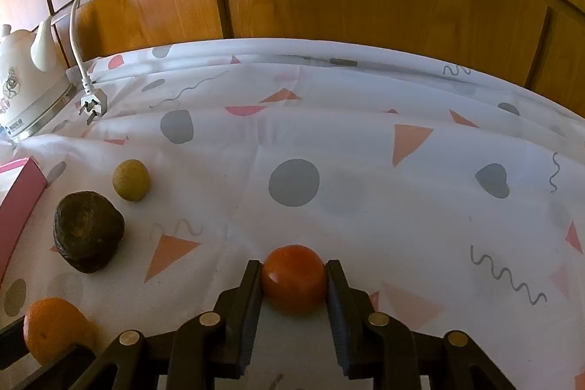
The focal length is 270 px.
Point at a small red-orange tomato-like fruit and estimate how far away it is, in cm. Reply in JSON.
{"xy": [295, 278], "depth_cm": 10.4}
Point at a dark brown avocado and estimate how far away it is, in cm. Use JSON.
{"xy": [88, 232], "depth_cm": 11.4}
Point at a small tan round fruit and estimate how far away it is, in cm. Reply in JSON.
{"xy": [132, 180], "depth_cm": 14.7}
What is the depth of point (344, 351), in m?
0.072
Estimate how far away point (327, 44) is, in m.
0.258
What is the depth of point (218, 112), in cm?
17.6
